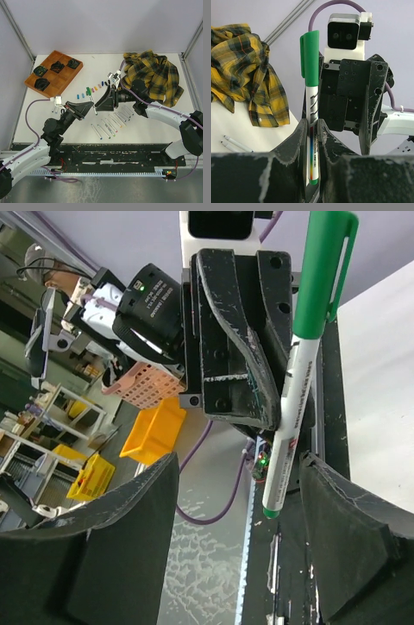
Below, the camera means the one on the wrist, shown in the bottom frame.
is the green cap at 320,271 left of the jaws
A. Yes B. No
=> B.
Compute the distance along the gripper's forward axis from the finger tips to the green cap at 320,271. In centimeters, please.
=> 1.5 centimeters
